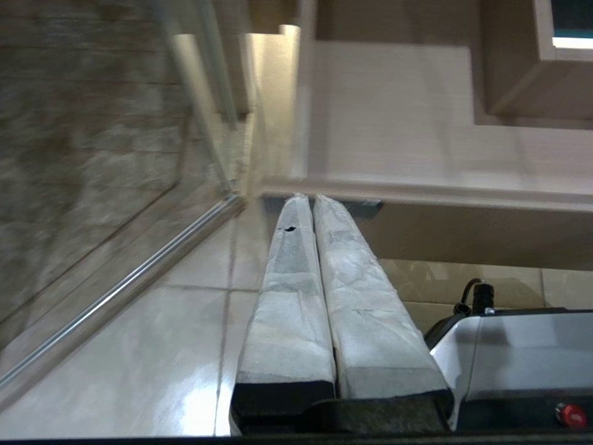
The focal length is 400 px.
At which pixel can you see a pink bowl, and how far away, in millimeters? pink bowl not found
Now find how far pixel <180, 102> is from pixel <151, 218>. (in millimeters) 261 millimetres
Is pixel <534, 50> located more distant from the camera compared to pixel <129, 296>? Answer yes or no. no
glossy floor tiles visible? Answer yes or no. yes
